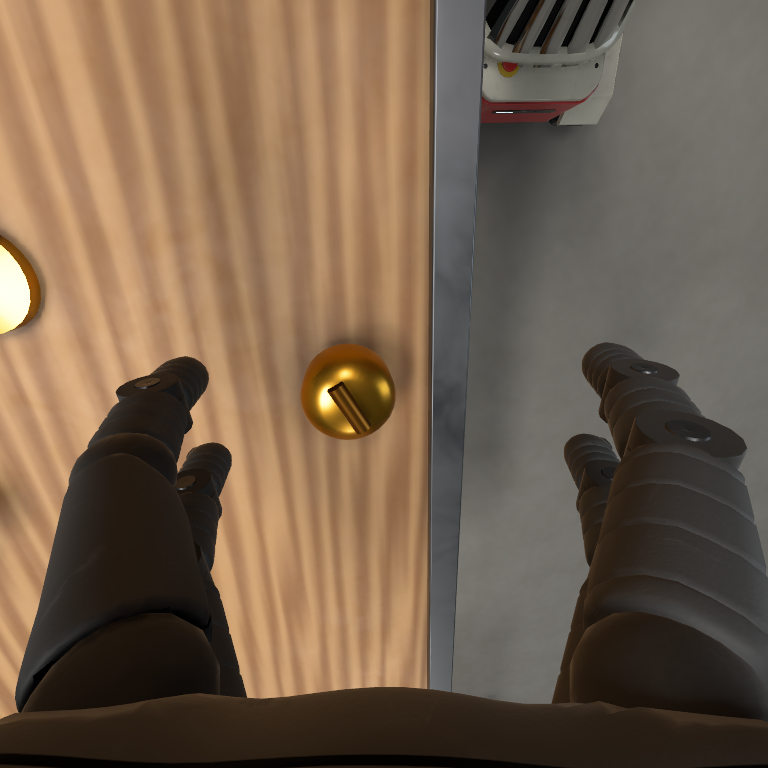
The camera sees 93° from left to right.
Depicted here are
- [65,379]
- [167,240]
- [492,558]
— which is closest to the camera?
[167,240]

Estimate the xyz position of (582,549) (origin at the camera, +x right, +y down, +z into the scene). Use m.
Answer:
(0.918, 0.765, 1.662)

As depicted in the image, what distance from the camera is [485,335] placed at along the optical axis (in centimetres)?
119.5

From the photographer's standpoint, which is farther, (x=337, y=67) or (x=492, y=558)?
(x=492, y=558)

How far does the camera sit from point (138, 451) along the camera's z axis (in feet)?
0.24

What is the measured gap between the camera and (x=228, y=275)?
0.24 meters

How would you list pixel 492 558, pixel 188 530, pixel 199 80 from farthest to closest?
pixel 492 558, pixel 199 80, pixel 188 530

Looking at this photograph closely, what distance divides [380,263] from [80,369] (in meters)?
0.23

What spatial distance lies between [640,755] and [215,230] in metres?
0.27

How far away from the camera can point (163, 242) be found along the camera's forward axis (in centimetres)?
23.1

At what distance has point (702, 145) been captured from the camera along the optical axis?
1049mm

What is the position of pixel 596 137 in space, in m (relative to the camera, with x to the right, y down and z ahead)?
(0.595, -0.691, 1.007)

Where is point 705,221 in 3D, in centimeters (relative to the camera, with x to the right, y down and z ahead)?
(101.7, -51.4, 113.7)

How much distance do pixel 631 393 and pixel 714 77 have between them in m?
1.49

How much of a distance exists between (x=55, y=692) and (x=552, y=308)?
132.3 cm

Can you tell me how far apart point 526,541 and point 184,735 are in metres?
1.82

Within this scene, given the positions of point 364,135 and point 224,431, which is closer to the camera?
point 364,135

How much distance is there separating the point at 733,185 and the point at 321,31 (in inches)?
58.61

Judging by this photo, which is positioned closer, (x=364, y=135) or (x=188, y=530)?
(x=188, y=530)

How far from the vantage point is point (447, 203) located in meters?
0.23

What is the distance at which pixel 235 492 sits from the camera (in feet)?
1.02

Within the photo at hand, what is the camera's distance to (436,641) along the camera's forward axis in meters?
0.41

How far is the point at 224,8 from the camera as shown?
0.19m
